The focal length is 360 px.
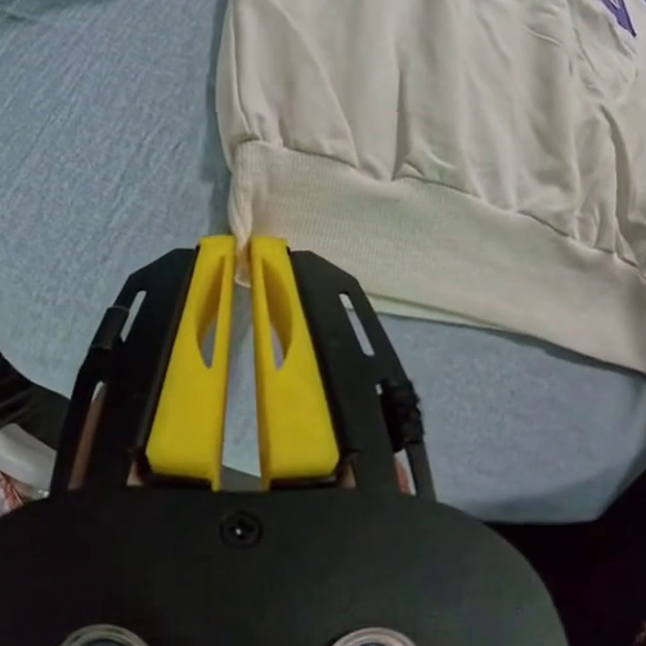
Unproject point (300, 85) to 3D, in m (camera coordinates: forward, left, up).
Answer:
(0.158, 0.007, 0.119)

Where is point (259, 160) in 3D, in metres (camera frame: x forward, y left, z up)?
(0.151, 0.027, 0.073)

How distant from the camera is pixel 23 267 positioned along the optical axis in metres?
0.145

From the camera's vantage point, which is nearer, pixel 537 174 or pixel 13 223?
pixel 13 223

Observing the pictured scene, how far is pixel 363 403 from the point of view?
0.078 metres

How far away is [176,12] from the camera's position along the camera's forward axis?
0.483ft

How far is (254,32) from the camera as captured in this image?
146 mm

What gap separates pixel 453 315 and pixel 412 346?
2.8cm

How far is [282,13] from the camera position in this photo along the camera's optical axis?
0.153 meters

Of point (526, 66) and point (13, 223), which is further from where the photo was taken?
point (526, 66)

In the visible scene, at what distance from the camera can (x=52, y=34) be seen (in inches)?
5.10

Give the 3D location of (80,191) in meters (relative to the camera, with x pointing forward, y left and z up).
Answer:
(0.148, 0.123, 0.065)

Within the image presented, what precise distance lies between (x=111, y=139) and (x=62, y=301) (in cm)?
9.0

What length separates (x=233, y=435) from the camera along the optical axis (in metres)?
0.177

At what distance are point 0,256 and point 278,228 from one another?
0.505ft

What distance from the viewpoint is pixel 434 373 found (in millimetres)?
197

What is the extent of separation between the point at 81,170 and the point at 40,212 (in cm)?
3.3

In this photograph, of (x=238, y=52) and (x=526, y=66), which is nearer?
(x=238, y=52)

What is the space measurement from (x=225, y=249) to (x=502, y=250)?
15.7cm

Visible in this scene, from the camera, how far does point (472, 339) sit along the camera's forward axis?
0.656 ft

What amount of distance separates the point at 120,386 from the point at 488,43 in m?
0.284
